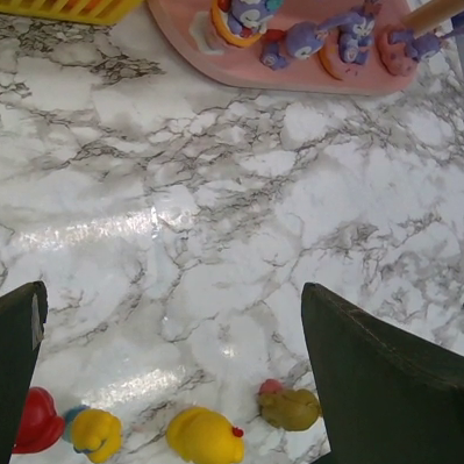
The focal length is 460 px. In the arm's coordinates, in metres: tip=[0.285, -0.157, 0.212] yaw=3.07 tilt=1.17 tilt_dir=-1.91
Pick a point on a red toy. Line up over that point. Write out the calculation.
Red toy: at (42, 427)
Spot straight below the gripper: (28, 315)
Gap right in the image ≈ 0.002 m
Gap up in the image ≈ -0.066 m
Image right, in the arm's axes = (cos(yaw), sin(yaw)) = (cos(3.07), sin(3.07)) = (-0.997, 0.072)
Image up, in the arm's axes = (-sin(yaw), cos(yaw)) = (-0.072, -0.997)
Move = gap right · image right + gap up · image up = 0.002 · (-0.997, 0.072) + (-0.066) · (-0.072, -0.997) = (0.003, 0.066) m
Target = tip + move = (0.285, -0.157) + (0.003, 0.066) = (0.288, -0.091) m
Length of the move = √(0.003² + 0.066²) = 0.066 m
Already lined up (within 0.02 m)? 0.066 ≥ 0.02, so no
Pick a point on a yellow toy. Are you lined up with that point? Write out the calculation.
Yellow toy: at (202, 436)
Spot straight below the gripper: (28, 315)
Gap right in the image ≈ 0.117 m
Gap up in the image ≈ -0.085 m
Image right, in the arm's axes = (cos(yaw), sin(yaw)) = (cos(3.07), sin(3.07)) = (-0.997, 0.072)
Image up, in the arm's axes = (-sin(yaw), cos(yaw)) = (-0.072, -0.997)
Move = gap right · image right + gap up · image up = 0.117 · (-0.997, 0.072) + (-0.085) · (-0.072, -0.997) = (-0.111, 0.093) m
Target = tip + move = (0.285, -0.157) + (-0.111, 0.093) = (0.174, -0.064) m
Length of the move = √((-0.111)² + 0.093²) = 0.145 m
Lined up (within 0.02 m)? 0.145 ≥ 0.02, so no
